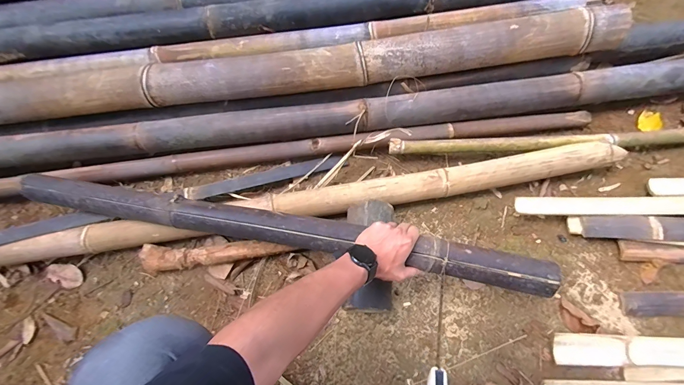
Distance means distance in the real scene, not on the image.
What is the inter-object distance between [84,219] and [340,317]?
0.608m

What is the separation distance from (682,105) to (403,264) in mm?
866

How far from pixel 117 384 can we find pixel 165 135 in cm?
59.4

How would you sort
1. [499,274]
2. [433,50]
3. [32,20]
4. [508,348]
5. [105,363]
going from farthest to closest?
[32,20] > [433,50] > [508,348] > [499,274] > [105,363]

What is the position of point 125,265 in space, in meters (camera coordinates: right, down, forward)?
(-0.492, 0.166, 0.727)

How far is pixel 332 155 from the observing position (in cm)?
79.7

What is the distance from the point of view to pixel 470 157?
805mm

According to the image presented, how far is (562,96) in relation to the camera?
0.746 meters

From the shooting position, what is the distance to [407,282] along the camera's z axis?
68.9 cm

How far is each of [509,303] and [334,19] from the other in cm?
77.9

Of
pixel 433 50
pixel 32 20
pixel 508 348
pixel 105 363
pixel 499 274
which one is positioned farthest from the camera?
pixel 32 20

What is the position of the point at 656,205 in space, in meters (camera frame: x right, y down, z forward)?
(0.671, 0.027, 0.682)

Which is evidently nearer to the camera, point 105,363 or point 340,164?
point 105,363

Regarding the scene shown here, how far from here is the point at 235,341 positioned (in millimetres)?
309

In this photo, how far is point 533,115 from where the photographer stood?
776mm

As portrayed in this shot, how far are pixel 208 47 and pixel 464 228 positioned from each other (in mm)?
775

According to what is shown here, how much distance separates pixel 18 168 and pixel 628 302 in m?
1.409

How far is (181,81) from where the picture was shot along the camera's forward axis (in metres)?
0.719

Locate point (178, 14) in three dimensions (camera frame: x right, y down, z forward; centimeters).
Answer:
(-40.4, -44.2, 79.2)

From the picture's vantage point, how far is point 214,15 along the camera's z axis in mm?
782

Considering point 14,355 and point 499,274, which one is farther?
point 14,355

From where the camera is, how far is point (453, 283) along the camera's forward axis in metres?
0.690

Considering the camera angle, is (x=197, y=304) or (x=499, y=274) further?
(x=197, y=304)
